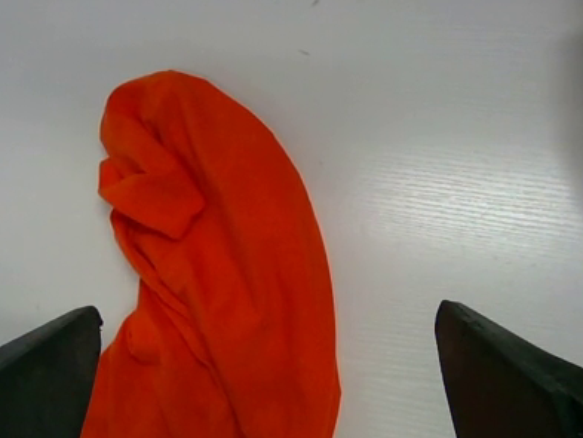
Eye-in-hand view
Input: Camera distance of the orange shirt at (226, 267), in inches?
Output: ~18.8 inches
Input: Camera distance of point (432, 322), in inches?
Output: ~18.7 inches
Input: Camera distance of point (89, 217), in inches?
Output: ~21.2 inches
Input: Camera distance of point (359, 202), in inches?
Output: ~19.9 inches
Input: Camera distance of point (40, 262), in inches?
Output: ~21.1 inches
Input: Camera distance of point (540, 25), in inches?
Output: ~20.3 inches
